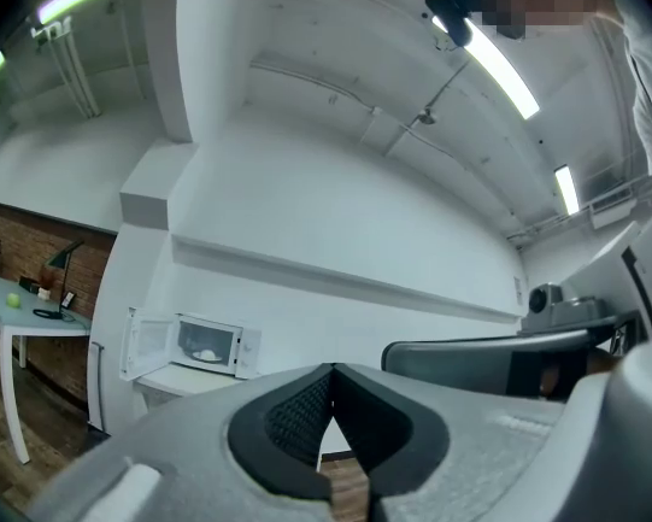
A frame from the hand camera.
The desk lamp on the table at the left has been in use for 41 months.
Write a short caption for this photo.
A gripper's view of a bright white room with an open microwave against the wall.
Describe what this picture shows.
A wide-angle view from a gripper with dark, textured jaws shows a white-walled room with an open microwave, a table holding a lamp at the left, and bright ceiling lights.
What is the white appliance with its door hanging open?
A microwave
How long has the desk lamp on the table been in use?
The desk lamp has been in use for 41 months.
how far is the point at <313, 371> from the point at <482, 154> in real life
315 centimeters
